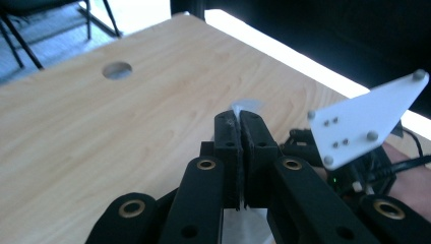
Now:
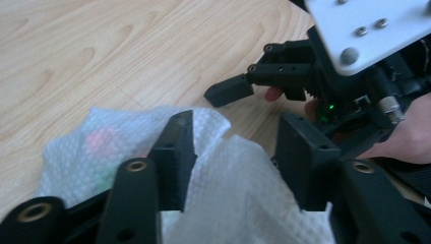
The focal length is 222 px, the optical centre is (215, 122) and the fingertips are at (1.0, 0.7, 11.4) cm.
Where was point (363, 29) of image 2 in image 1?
[336, 144]
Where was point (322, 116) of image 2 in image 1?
[330, 185]
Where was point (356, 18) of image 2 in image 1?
[333, 136]
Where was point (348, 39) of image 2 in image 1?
[329, 148]
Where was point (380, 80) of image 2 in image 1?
[352, 171]
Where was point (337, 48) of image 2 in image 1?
[323, 154]
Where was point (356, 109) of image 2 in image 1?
[348, 184]
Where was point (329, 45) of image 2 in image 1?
[319, 151]
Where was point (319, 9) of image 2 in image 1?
[315, 127]
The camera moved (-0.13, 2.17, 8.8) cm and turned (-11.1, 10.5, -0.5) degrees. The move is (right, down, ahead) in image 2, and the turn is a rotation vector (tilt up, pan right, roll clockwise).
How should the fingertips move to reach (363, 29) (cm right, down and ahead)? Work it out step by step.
Match in image 1: (336, 144)
Lens distortion: small
With the camera's turn undone = (336, 144) rotated by (11.1, -10.5, 0.5) degrees = (287, 102)
Parallax in x = 287 - 363 = -76 px
Pixels from centre = 287 - 215 = 72 px
Depth = (focal length · move right - pixels from centre · move ahead) / parallax = (222 · (-0.13) - 72 · 8.8) / (-76) = (-28.86 - 633.6) / (-76) = -662.46 / (-76) = 8.7 cm
Right of the camera = (x - centre x) · depth / focal length = (363 - 215) · 8.7 / 222 = 5.8 cm
Down from the camera = (y - centre y) · depth / focal length = (29 - 122) · 8.7 / 222 = -3.6 cm
Offset = (right, down, depth) - fingertips = (5.8, -3.6, 8.7) - (1.0, 0.7, 11.4) = (4.8, -4.3, -2.7) cm
Between the fingers? no
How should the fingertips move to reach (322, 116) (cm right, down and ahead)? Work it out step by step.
Match in image 1: (330, 185)
Lens distortion: small
With the camera's turn undone = (330, 185) rotated by (11.1, -10.5, 0.5) degrees = (279, 138)
Parallax in x = 279 - 322 = -43 px
Pixels from centre = 279 - 215 = 64 px
Depth = (focal length · move right - pixels from centre · move ahead) / parallax = (222 · (-0.13) - 64 · 8.8) / (-43) = (-28.86 - 563.2) / (-43) = -592.06 / (-43) = 13.8 cm
Right of the camera = (x - centre x) · depth / focal length = (322 - 215) · 13.8 / 222 = 6.7 cm
Down from the camera = (y - centre y) · depth / focal length = (116 - 122) · 13.8 / 222 = -0.4 cm
Offset = (right, down, depth) - fingertips = (6.7, -0.4, 13.8) - (1.0, 0.7, 11.4) = (5.7, -1.1, 2.4) cm
Between the fingers? no
